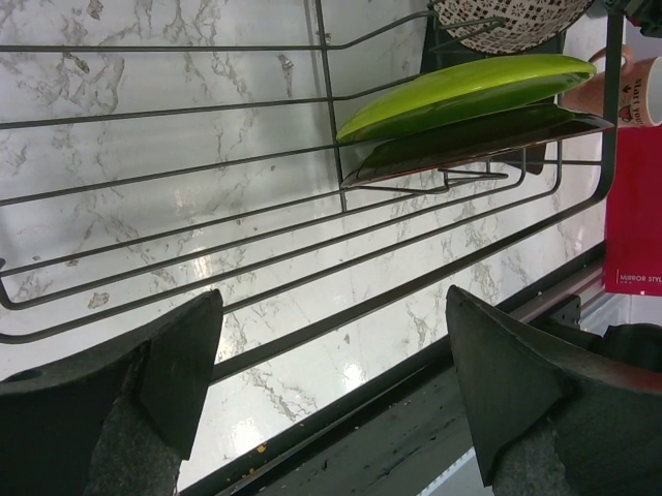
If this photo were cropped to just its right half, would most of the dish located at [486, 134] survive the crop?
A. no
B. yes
B
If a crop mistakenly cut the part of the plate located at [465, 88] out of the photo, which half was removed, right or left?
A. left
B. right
B
